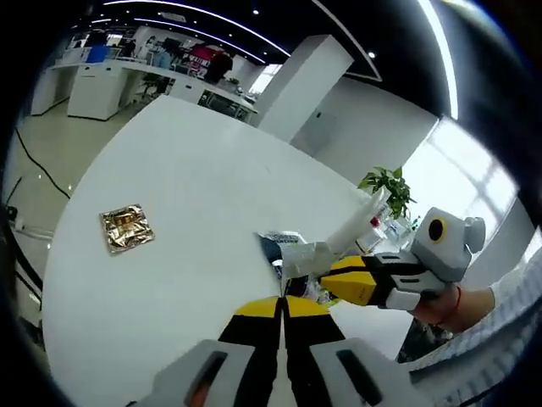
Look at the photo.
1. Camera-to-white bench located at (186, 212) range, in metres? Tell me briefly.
Approximately 0.23 meters.
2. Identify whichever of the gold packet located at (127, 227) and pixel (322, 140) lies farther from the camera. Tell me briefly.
Pixel (322, 140).
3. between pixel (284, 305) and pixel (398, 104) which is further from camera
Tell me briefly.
Farther: pixel (398, 104)
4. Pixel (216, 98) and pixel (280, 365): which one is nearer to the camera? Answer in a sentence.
The nearer one is pixel (280, 365).
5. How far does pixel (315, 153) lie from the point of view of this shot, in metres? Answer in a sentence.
It's roughly 3.18 meters from the lens.
